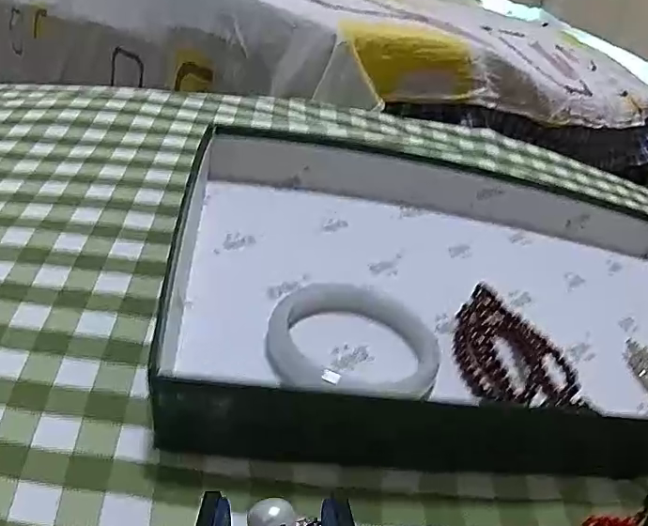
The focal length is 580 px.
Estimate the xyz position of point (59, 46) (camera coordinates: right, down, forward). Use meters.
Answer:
(-0.486, -0.435, 0.976)

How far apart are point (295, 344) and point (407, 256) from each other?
10.1 cm

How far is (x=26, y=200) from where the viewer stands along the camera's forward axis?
29.1 cm

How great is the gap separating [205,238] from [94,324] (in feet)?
0.268

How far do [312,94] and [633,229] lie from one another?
0.342 m

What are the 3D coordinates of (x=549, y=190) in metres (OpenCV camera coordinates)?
(0.150, -0.053, 0.367)

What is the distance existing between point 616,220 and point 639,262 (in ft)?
0.127

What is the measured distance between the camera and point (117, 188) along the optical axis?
12.44 inches

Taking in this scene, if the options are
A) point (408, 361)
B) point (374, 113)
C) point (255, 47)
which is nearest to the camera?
point (408, 361)

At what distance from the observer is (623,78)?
4.391 feet

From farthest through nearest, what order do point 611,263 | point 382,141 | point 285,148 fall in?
point 382,141 > point 611,263 > point 285,148

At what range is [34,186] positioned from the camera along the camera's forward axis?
1.001 feet

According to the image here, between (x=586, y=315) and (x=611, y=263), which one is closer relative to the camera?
(x=586, y=315)

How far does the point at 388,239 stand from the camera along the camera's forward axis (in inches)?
12.55

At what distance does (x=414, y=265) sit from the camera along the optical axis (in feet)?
0.988

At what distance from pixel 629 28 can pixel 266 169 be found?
1.627m

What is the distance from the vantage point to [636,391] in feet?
0.831

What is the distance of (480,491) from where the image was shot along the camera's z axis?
7.27 inches

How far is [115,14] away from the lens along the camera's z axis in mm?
817

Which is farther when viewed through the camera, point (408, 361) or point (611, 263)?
point (611, 263)

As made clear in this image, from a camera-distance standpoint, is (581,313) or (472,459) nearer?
(472,459)

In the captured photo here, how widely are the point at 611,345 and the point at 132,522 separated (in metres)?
0.252

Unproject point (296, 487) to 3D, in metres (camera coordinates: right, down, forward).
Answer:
(-0.008, 0.070, 0.172)
